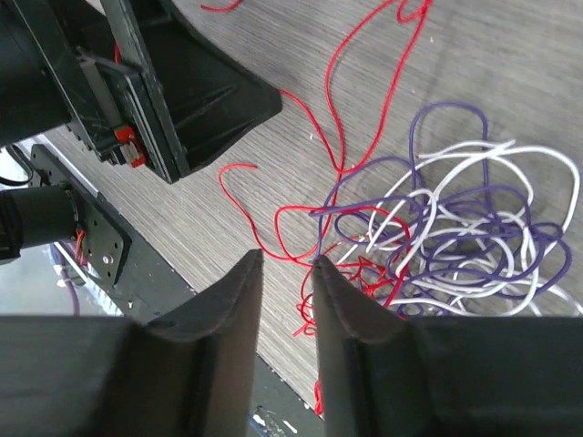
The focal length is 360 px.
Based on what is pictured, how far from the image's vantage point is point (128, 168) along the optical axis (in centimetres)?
34.1

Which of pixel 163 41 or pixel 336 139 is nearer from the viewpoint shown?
pixel 163 41

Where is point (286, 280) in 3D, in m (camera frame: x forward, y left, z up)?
(0.260, 0.005, -0.046)

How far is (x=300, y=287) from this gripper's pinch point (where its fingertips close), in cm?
10.9

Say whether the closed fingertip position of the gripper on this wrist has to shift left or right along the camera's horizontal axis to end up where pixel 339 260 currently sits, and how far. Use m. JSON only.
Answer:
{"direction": "right", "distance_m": 0.033}

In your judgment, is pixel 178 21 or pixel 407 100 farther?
pixel 407 100

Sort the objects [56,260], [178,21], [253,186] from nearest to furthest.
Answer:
1. [178,21]
2. [253,186]
3. [56,260]

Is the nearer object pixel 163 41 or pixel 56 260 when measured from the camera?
pixel 163 41

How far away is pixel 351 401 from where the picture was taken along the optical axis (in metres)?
0.062

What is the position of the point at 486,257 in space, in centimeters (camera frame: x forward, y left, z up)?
(18.4, -10.1, -2.0)

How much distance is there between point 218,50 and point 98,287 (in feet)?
1.151

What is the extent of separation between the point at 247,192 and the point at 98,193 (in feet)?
0.677

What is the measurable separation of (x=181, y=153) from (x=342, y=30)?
122mm

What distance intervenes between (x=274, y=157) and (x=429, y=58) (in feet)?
0.368

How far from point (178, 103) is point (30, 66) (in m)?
0.056

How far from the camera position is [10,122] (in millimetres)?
142

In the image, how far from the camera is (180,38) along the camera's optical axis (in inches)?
5.82

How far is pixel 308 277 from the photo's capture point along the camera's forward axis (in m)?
0.248

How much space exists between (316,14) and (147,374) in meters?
0.222

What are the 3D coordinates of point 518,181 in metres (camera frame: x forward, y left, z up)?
(0.171, -0.109, 0.018)

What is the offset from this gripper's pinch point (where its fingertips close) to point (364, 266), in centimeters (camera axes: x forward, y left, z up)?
(7.3, -4.8, -1.2)

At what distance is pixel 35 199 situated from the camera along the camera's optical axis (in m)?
0.355

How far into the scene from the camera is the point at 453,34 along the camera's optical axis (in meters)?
0.174

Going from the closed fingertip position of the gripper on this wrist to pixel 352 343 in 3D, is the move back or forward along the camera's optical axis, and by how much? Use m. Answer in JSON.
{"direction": "back", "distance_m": 0.097}

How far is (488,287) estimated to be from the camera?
183mm

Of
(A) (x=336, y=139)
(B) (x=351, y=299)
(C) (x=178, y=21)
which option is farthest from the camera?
(A) (x=336, y=139)

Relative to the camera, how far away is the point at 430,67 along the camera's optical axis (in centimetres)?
18.2
